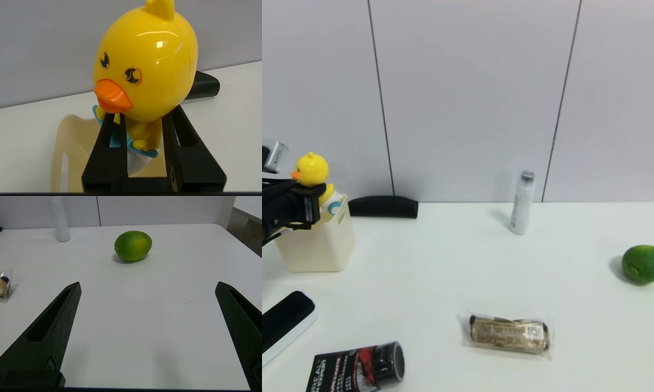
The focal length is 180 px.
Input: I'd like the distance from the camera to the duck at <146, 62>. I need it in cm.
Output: 8.0
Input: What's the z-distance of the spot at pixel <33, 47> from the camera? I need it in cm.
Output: 28.3
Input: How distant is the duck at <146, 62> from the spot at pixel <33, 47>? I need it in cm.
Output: 27.2
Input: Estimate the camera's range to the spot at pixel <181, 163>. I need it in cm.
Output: 7.7
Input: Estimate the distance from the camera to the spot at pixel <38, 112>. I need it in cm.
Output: 34.8
